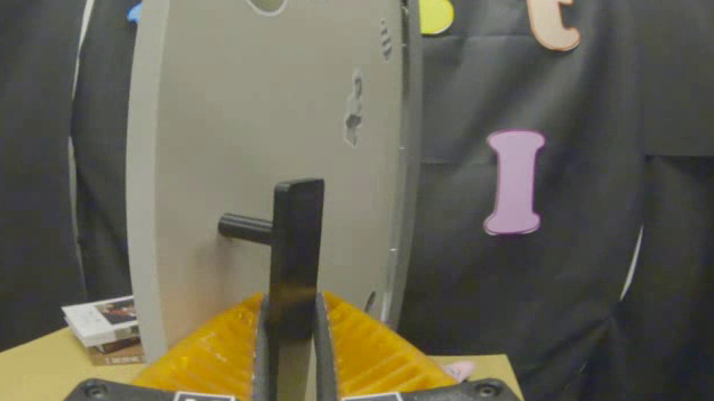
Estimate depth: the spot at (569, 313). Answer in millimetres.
The depth is 1037mm.

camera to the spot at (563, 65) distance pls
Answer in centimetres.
Maybe 95.9cm.

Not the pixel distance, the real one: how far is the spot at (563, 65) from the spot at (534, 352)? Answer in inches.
About 41.2in, straight-line.

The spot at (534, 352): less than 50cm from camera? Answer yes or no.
no

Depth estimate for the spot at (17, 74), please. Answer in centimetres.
Close to 75.9cm.

